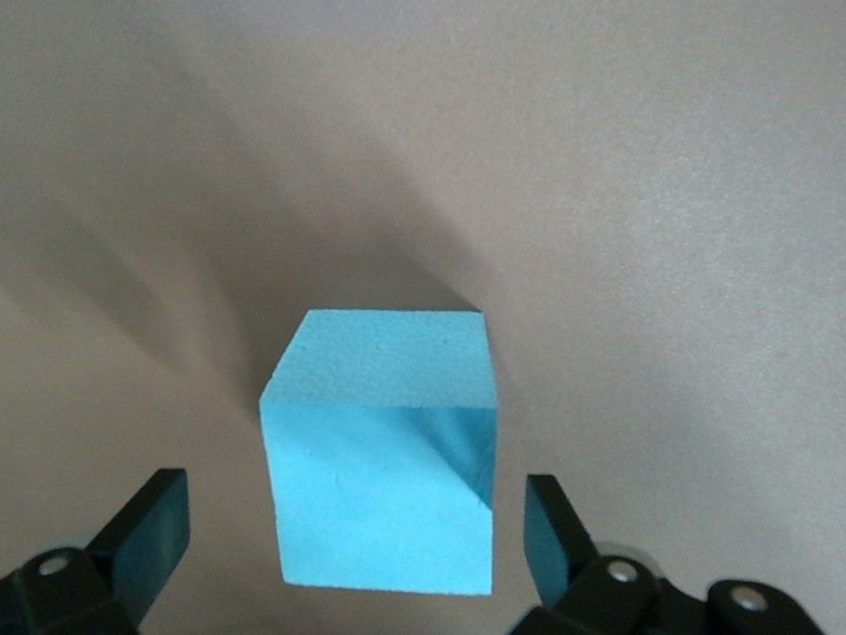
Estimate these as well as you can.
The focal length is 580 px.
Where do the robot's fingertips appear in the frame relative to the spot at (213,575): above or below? above
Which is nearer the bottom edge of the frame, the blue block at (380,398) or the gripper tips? the gripper tips
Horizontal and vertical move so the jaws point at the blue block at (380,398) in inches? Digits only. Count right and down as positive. 0.3, -1.4
